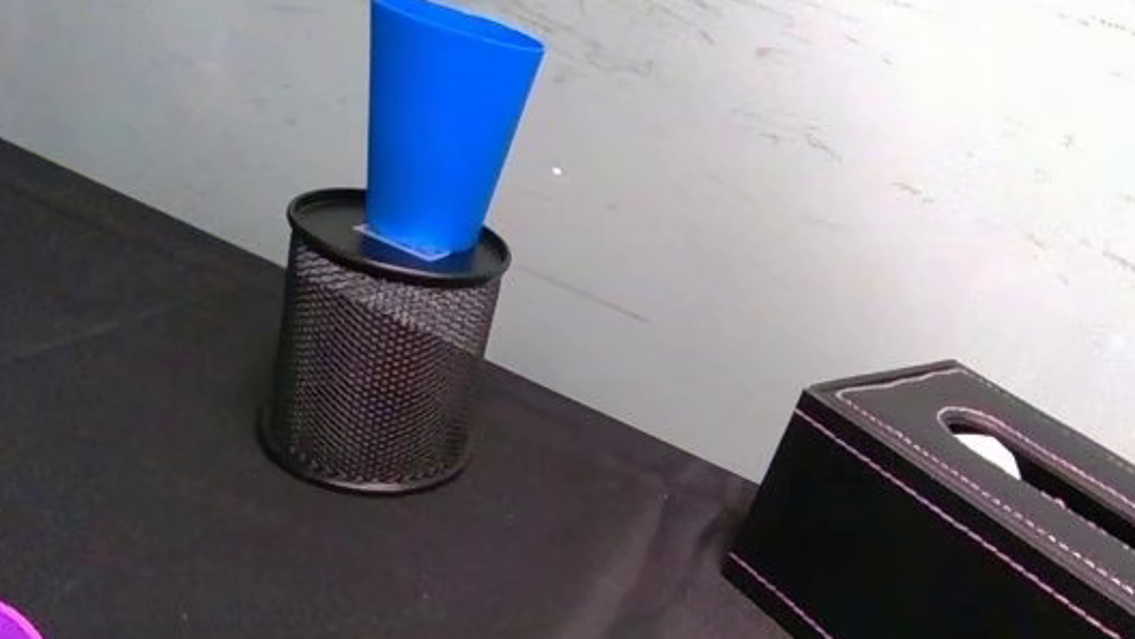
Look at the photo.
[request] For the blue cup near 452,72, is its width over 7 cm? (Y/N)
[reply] N.
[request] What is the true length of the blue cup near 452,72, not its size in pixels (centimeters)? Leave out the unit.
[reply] 9
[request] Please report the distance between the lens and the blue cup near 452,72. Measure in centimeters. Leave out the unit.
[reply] 29
